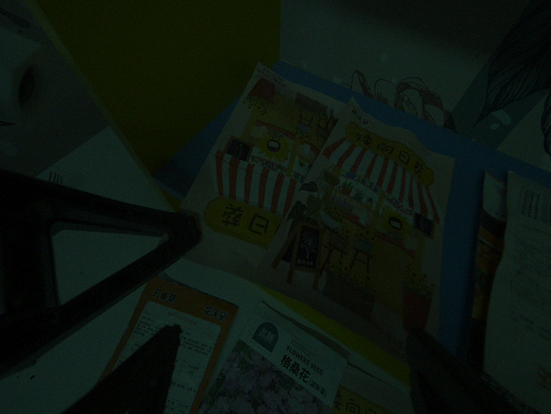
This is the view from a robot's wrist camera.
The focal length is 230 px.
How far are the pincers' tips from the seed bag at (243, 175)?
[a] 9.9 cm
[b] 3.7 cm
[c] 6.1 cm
a

